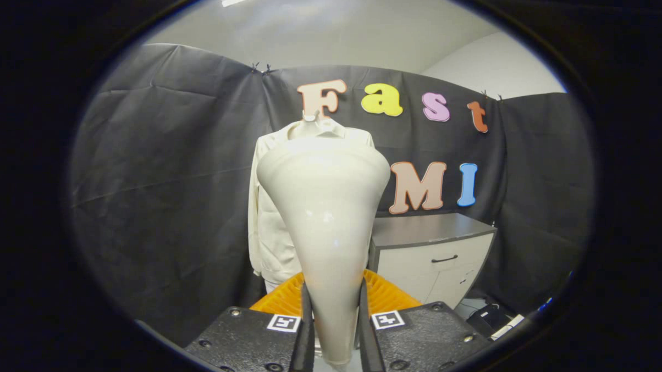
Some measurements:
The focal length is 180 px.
Camera-wise, the spot at (239,75) or the clamped steamer at (326,220), which is closer? Use a full sentence.
=> Of the spot at (239,75) and the clamped steamer at (326,220), the one in front from the camera's view is the clamped steamer at (326,220).
Depth of the spot at (393,264) from the viewer? Use a full sentence.
=> Seen from the camera, the spot at (393,264) lies at a depth of 48.3 cm.
Which lies at a shorter distance from the camera: the spot at (205,106) or the spot at (411,303)? Use a full sentence.
=> Of the spot at (205,106) and the spot at (411,303), the camera is closer to the spot at (411,303).
